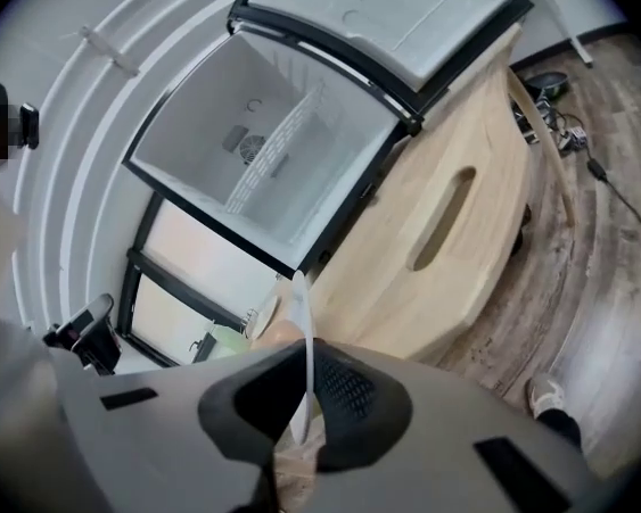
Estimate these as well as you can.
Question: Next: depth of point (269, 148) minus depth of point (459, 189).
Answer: 160 millimeters

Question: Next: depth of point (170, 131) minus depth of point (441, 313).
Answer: 153 millimeters

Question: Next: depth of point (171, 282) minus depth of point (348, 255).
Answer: 687 millimeters

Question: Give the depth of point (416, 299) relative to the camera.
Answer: 120 millimeters

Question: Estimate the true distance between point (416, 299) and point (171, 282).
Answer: 1394 millimeters

